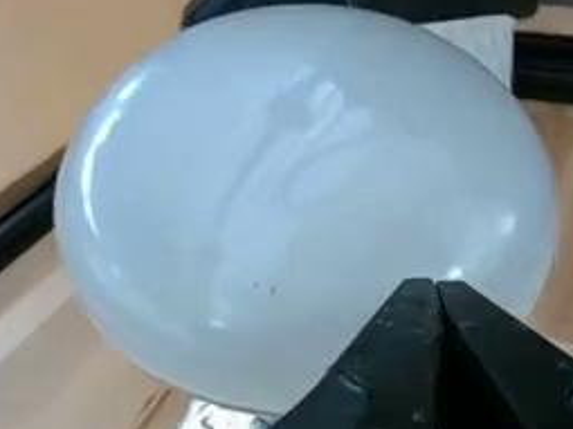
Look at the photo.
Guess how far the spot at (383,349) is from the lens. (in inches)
3.2 inches
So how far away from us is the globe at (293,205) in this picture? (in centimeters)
13.4 centimeters
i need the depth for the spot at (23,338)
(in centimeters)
36.8 centimeters
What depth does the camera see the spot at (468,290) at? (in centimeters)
9.9 centimeters
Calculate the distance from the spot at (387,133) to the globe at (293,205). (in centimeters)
2.2 centimeters
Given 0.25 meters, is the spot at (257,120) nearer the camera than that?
Yes
